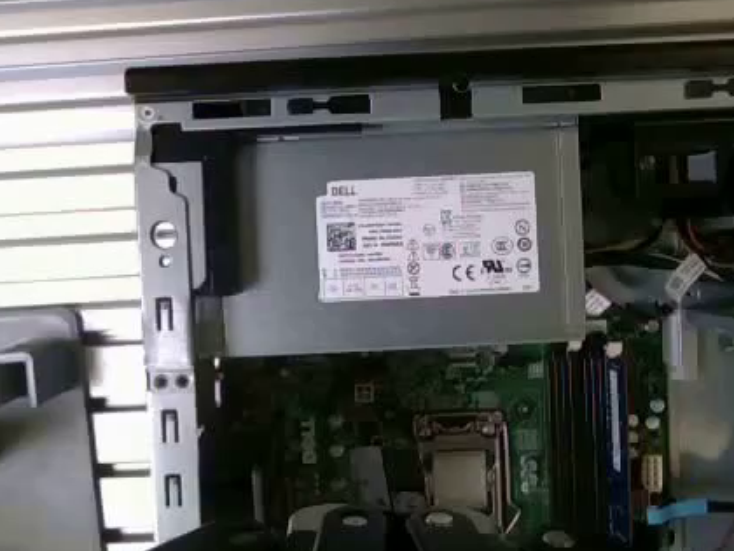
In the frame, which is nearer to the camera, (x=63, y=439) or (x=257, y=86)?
(x=257, y=86)

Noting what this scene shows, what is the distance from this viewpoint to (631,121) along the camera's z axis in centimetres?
24.7

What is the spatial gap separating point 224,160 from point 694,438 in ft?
1.08

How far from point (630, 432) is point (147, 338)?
0.28 m

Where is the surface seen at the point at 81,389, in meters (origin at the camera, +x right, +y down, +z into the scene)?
(-0.168, 0.067, 0.397)

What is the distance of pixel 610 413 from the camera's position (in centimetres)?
38.0

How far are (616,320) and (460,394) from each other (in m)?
0.10

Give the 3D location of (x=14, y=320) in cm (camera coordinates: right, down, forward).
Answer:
(-20.7, 2.7, 39.3)

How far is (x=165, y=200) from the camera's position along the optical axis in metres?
0.23

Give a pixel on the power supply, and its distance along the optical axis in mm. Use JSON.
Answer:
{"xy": [276, 256], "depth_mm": 245}

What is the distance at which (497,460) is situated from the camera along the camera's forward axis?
0.39 meters

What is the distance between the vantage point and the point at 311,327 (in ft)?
0.81

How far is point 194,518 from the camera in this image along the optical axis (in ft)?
0.76

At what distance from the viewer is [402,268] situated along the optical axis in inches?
9.72

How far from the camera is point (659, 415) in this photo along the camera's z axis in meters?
0.40

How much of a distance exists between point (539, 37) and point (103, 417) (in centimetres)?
33.5
